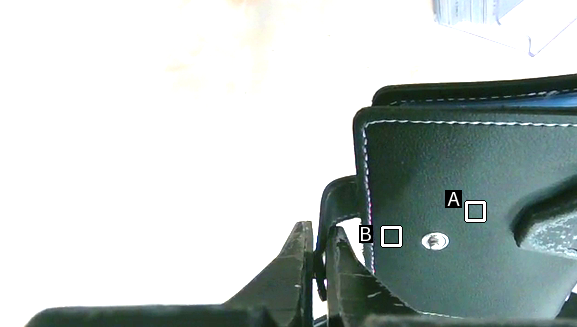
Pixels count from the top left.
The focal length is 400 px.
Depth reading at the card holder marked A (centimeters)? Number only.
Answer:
11.9
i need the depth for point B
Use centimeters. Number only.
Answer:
13.1
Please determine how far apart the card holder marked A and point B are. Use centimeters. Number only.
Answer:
2.8
